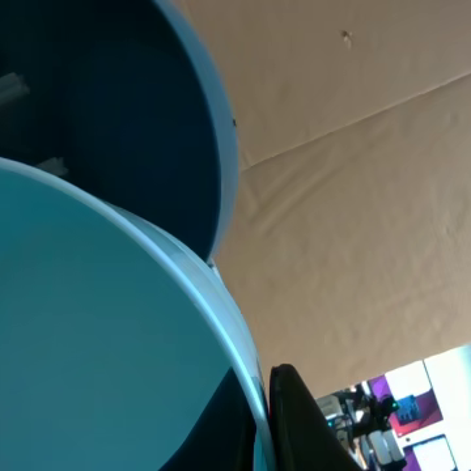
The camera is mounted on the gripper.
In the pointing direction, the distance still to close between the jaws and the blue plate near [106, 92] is 16 cm.
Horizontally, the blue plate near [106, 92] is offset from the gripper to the left.
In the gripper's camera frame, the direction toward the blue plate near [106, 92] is up.
